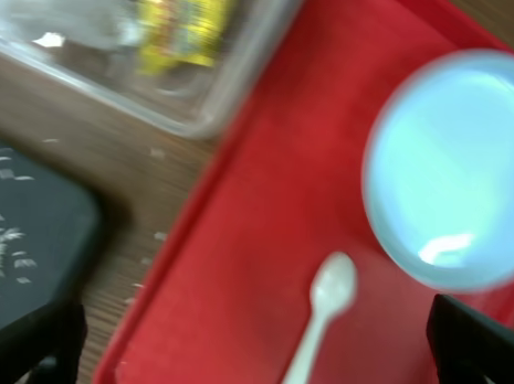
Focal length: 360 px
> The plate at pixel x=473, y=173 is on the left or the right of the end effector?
right
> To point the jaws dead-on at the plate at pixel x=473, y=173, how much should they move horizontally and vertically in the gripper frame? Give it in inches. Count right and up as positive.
7.1, -2.0
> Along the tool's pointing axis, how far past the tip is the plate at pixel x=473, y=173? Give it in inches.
8.0
